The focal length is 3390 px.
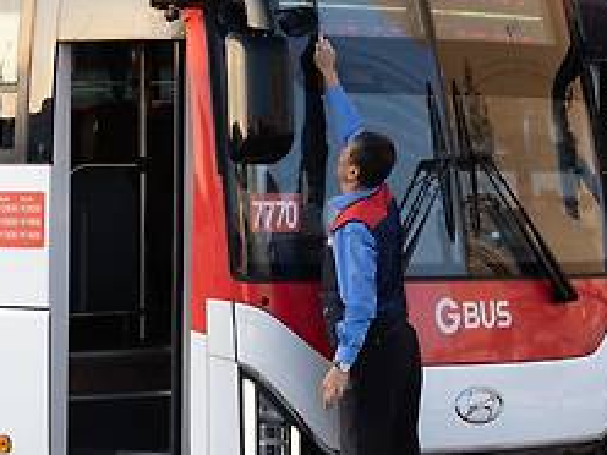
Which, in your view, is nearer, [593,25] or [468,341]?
[468,341]

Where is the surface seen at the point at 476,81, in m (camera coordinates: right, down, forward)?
(0.73, -0.62, 14.38)

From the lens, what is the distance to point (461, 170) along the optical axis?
46.4ft

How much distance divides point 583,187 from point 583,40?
122cm

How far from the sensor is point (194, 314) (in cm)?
1376

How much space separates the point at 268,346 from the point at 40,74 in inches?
67.4

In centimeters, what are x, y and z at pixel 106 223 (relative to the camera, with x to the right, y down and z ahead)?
(-86, -2, 1483)

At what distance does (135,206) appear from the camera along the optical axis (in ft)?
48.9

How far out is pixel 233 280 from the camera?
13.6m

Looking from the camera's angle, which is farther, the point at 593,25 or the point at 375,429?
the point at 593,25

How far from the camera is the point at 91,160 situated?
14.7 meters

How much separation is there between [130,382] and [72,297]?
45 centimetres

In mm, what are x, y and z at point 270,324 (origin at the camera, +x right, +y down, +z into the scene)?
(-132, 387, 13599)

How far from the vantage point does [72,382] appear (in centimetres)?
1442

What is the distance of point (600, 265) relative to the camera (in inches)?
576

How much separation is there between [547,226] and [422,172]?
0.72 m

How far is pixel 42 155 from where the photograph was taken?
14367 millimetres

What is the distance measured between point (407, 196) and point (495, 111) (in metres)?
0.69

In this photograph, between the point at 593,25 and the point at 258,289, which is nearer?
the point at 258,289

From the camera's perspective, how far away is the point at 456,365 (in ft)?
45.8

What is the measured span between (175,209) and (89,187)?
2.88ft
